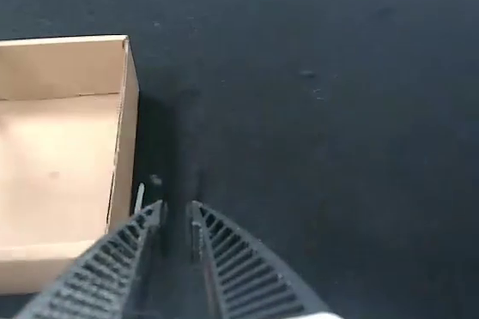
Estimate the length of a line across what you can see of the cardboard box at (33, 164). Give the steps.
Actual size ≈ 16.7 cm
Edges: (33, 39), (33, 291)
Apparent size = 291 − 39 = 252 px
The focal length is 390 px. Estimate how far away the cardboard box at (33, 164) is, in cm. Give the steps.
Depth = focal length × actual size / apparent size = 390 × 16.7 / 252 = 25.8 cm
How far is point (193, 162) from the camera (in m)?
0.277
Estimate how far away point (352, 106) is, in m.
0.298
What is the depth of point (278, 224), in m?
0.246
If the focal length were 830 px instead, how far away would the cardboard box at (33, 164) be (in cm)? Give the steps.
Depth = focal length × actual size / apparent size = 830 × 16.7 / 252 = 55.0 cm
